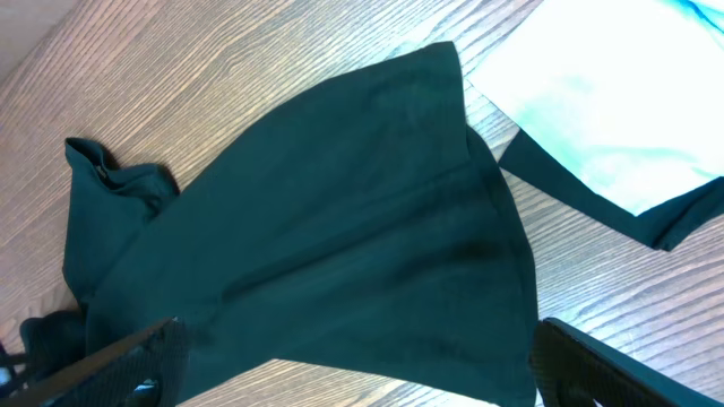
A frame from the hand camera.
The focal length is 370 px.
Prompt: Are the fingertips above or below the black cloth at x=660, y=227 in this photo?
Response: below

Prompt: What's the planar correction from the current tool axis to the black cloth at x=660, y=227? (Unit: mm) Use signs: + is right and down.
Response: [+241, +69]

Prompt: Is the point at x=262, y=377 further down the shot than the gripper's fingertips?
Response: yes

